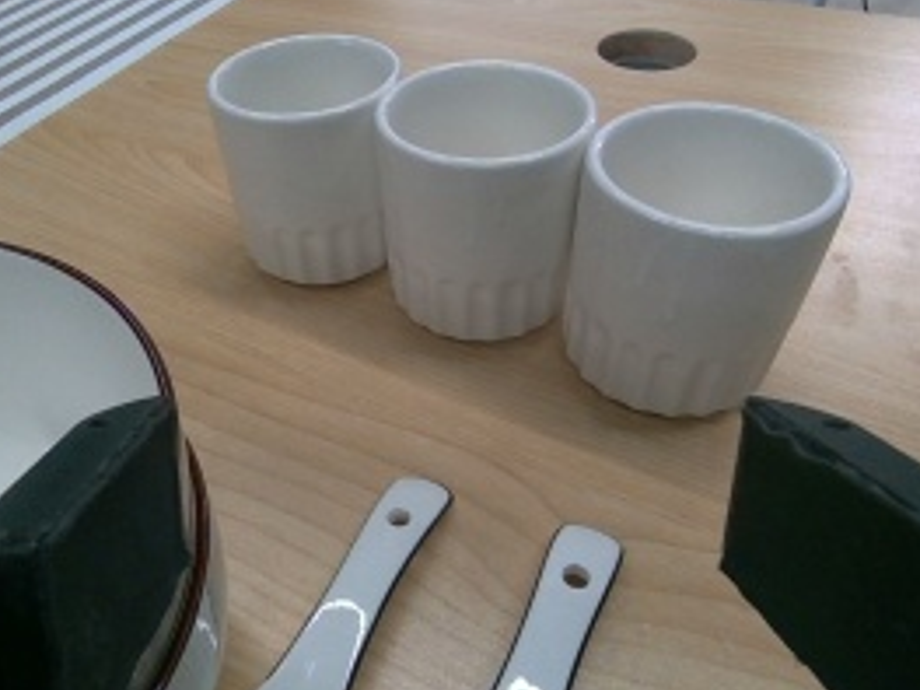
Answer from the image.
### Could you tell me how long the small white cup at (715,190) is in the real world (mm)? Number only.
87

